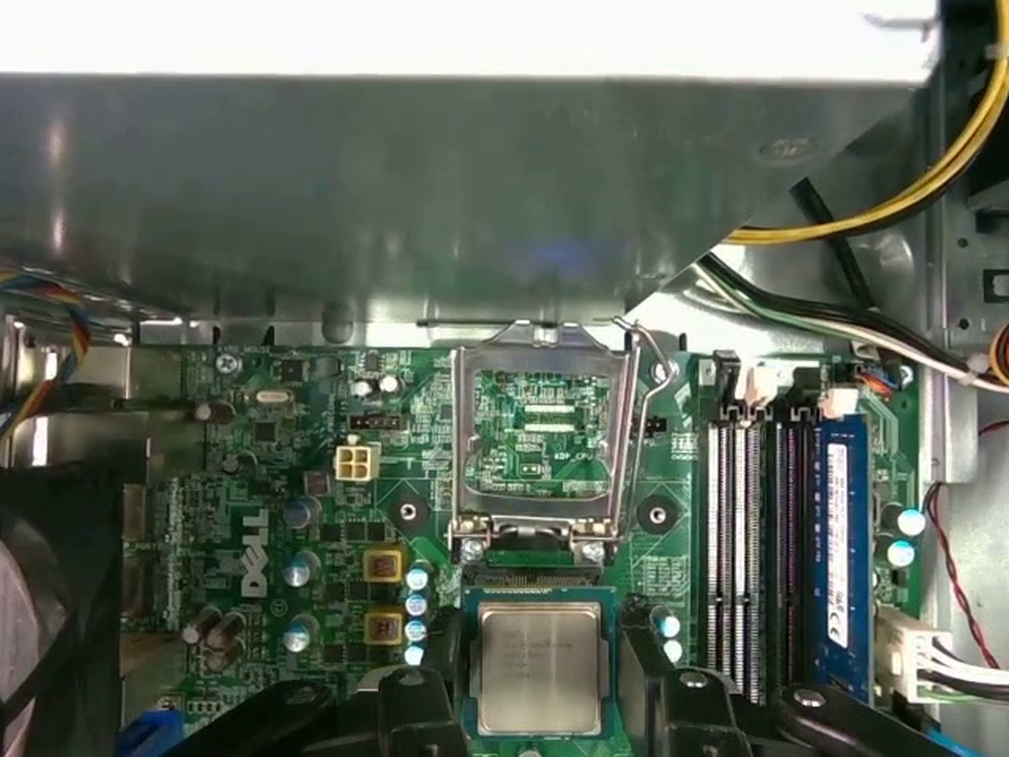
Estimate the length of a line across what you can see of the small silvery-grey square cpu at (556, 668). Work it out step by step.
Real size ~ 2.8 cm
Opposite edges: (481, 668), (598, 668)
Size in the image = 598 - 481 = 117 px
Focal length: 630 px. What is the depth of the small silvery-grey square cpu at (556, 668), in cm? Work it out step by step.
Distance from the camera = focal length * real size / size in the image = 630 * 2.8 / 117 = 15.1 cm
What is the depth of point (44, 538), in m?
0.122
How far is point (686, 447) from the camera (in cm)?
18.9
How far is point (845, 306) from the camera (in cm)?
18.7
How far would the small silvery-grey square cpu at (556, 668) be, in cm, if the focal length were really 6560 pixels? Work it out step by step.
Distance from the camera = focal length * real size / size in the image = 6560 * 2.8 / 117 = 157.0 cm
